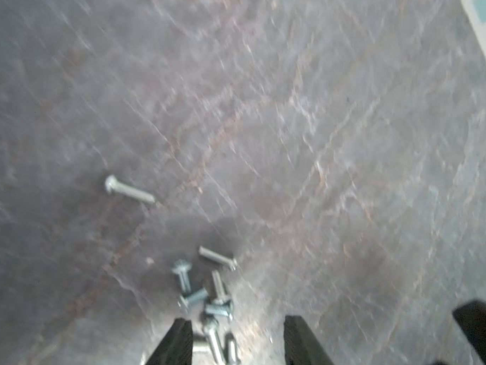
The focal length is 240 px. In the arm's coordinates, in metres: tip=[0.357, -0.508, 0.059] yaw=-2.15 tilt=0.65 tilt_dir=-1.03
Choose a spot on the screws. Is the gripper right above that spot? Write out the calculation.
Screws: pixel (219, 311)
Going straight down, the gripper lands at: (212, 302)
Error right in the picture ≈ 0.003 m
Error up in the picture ≈ -0.005 m
Picture right, in the arm's axes = (cos(yaw), sin(yaw)) = (cos(-2.15), sin(-2.15)) = (-0.547, -0.837)
Picture up, in the arm's axes = (-sin(yaw), cos(yaw)) = (0.837, -0.547)
Move = error right · picture right + error up · picture up = 0.003 · (-0.547, -0.837) + (-0.005) · (0.837, -0.547) = (-0.006, 0.000) m
Goal = tip + move = (0.357, -0.508) + (-0.006, 0.000) = (0.351, -0.508) m
Length of the move = √((-0.006)² + 0.000²) = 0.006 m
Lined up (within 0.02 m)? 0.006 < 0.02, so yes
